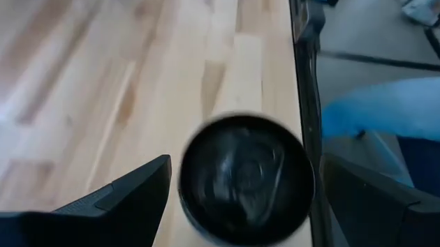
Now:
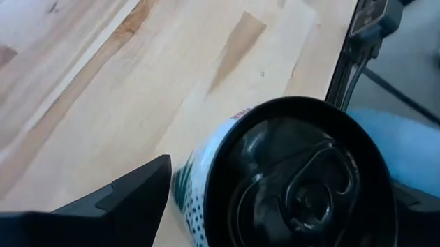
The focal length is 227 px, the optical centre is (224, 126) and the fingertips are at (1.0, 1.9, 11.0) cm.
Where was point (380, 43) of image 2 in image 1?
[318, 37]
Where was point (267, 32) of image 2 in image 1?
[228, 69]
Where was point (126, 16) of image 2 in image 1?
[120, 104]
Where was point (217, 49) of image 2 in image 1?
[196, 96]
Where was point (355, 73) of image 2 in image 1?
[311, 66]
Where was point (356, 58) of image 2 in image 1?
[308, 55]
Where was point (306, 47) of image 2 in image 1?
[264, 65]
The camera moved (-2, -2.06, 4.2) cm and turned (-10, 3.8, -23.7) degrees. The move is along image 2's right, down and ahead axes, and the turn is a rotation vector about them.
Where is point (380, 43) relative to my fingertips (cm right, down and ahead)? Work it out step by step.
Same point in image 1: (318, 37)
Lens distortion: small
Corrected for the turn = (318, 37) rotated by (10, -3.8, 23.7) degrees = (344, 38)
Shift in x = 344 - 380 = -36 px
Pixels from centre = 344 - 224 = 120 px
Depth = (focal length * move right - pixels from centre * move ahead) / shift = (227 * (-2) - 120 * 4.2) / (-36) = (-454 - 504) / (-36) = -958 / (-36) = 26.6 cm
Right of the camera: about 18.5 cm
Down from the camera: about -9.9 cm
From the fingertips = (right, down, depth) - fingertips = (18.5, -9.9, 26.6) - (1.0, 1.9, 11.0) = (17.5, -11.8, 15.6) cm
Would the fingertips close on that exact spot? no
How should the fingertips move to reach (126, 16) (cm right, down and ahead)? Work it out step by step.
Same point in image 1: (120, 104)
Lens distortion: small
Corrected for the turn = (120, 104) rotated by (10, -3.8, 23.7) degrees = (124, 15)
Shift in x = 124 - 126 = -2 px, too small to triangulate
Estimated depth: about 21.8 cm
Right of the camera: about -9.6 cm
Down from the camera: about -10.7 cm
From the fingertips = (right, down, depth) - fingertips = (-9.6, -10.7, 21.8) - (1.0, 1.9, 11.0) = (-10.6, -12.6, 10.8) cm
Would the fingertips close on that exact spot? no
